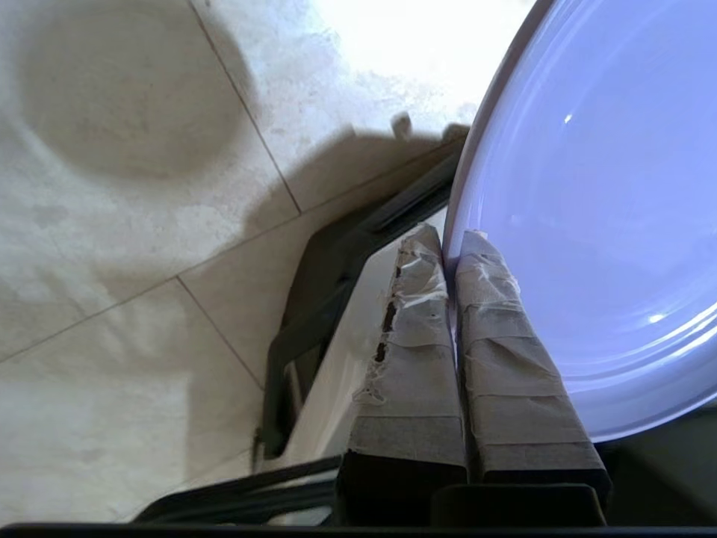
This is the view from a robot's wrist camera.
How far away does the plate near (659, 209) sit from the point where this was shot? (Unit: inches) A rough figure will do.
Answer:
7 inches
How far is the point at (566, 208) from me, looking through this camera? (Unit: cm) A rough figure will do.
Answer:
16 centimetres
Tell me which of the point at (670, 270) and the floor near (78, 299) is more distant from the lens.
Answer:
The floor near (78, 299)
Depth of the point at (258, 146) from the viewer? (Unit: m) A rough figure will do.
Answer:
0.60 metres
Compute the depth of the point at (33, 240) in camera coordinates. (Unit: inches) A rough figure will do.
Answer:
23 inches
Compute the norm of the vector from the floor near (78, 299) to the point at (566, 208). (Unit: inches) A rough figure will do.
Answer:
25 inches
